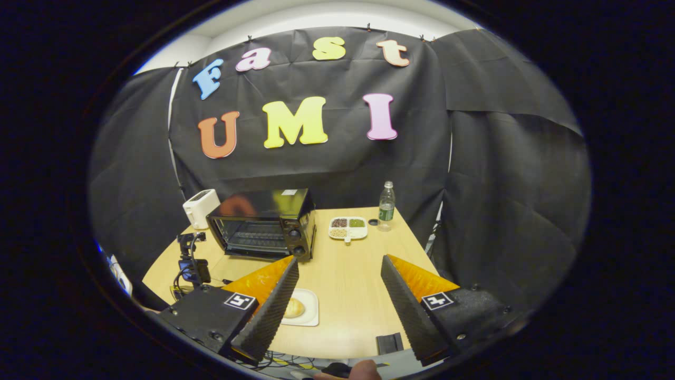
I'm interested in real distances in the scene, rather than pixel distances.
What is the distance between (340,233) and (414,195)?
1.899ft

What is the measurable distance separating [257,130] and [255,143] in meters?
0.084

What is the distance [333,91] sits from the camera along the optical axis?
0.761 meters

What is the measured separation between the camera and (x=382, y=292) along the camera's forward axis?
375mm

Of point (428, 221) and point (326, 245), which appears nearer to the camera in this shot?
point (326, 245)

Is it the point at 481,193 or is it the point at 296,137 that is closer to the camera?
the point at 481,193

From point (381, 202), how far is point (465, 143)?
630 mm

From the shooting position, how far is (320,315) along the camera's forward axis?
315 mm

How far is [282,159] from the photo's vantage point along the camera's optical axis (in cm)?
88.4

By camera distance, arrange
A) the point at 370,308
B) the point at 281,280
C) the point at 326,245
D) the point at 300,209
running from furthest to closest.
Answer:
1. the point at 326,245
2. the point at 300,209
3. the point at 370,308
4. the point at 281,280

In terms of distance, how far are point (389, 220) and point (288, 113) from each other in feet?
2.636

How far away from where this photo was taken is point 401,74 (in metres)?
0.694

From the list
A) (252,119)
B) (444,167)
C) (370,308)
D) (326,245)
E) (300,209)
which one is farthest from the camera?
(444,167)

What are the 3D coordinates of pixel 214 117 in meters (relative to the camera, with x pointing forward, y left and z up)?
(0.717, 0.769, 0.535)

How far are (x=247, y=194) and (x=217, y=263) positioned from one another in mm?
348

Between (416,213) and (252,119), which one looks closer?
(252,119)

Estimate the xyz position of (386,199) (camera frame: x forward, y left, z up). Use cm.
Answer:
(60.3, -17.4, -2.2)

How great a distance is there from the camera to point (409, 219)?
1.029 meters

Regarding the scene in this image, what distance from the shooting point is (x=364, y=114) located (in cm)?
80.8

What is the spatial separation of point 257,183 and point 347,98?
751 mm

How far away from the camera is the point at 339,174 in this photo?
0.927 m

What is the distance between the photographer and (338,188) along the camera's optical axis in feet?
3.127

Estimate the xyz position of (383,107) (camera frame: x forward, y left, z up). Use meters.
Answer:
(0.788, -0.241, 0.532)
